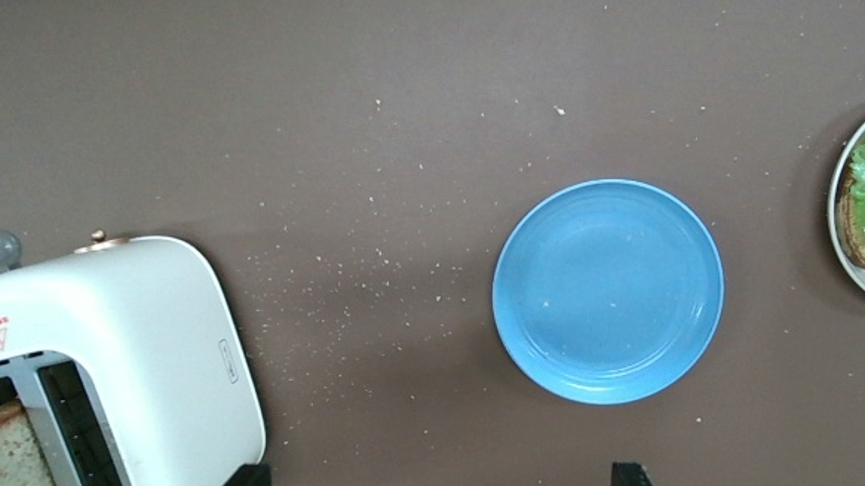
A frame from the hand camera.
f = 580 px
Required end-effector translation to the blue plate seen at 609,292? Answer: 12.4cm to the right; 0.1cm up; 34.7cm forward.
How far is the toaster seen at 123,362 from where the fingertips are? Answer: 28.8cm.
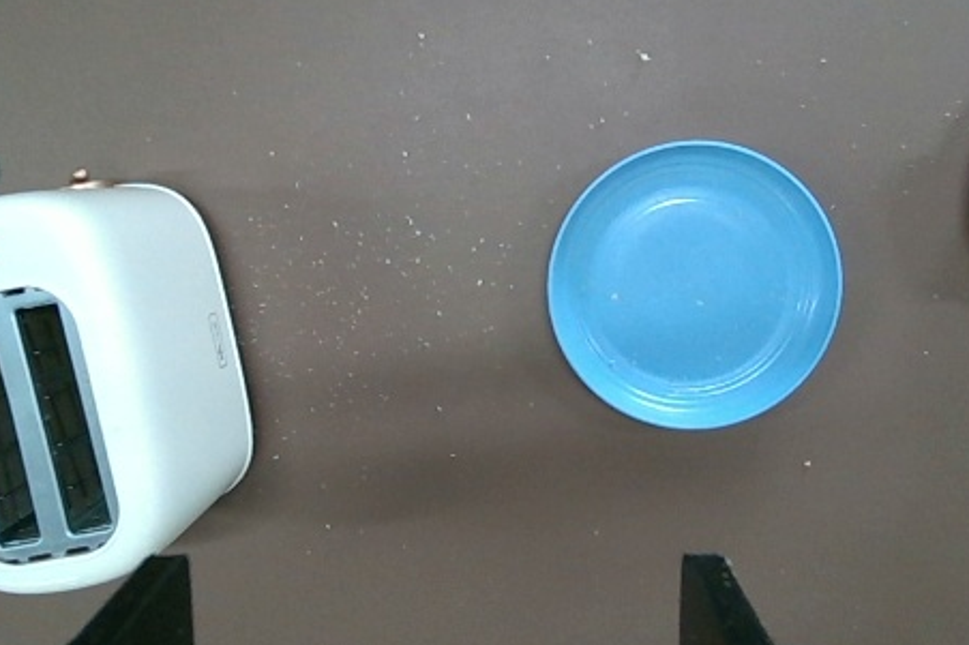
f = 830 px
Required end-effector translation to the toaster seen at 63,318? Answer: 21.8cm to the left; 0.6cm up; 27.7cm forward.
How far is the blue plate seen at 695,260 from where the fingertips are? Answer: 44.5cm.
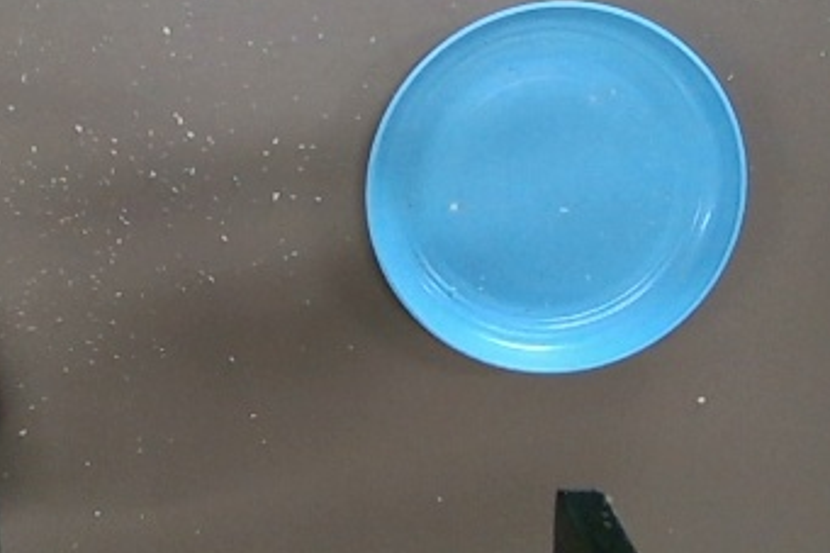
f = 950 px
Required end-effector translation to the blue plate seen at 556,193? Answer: 12.6cm to the right; 1.1cm up; 34.5cm forward.
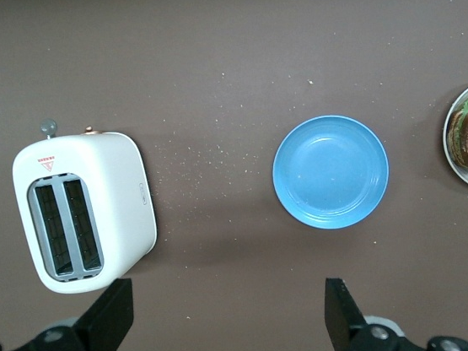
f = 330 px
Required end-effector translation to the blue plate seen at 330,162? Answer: 15.1cm to the right; 2.4cm up; 41.8cm forward.
